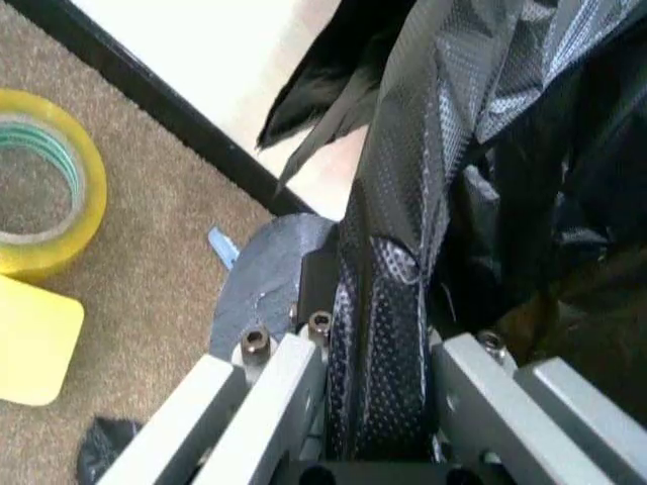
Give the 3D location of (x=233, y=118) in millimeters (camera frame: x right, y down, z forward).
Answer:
(-109, -116, 401)

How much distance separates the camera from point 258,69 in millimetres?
345

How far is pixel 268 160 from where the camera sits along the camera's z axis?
0.449 meters

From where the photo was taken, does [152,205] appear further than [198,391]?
Yes

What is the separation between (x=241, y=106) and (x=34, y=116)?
0.193 m

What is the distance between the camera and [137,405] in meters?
0.346

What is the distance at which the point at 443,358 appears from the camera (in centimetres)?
8.2

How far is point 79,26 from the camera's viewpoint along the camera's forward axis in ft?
1.115

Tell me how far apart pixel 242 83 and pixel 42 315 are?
0.824 ft

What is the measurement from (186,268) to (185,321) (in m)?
0.051

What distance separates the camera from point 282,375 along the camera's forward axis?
0.245 feet

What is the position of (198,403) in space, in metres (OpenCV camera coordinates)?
(-0.026, 0.025, 0.069)

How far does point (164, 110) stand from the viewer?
403mm

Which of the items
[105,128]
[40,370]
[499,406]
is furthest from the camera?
[105,128]

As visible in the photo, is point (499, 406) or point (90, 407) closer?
point (499, 406)

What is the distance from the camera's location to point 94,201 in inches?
12.48

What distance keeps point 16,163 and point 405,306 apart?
40.1cm
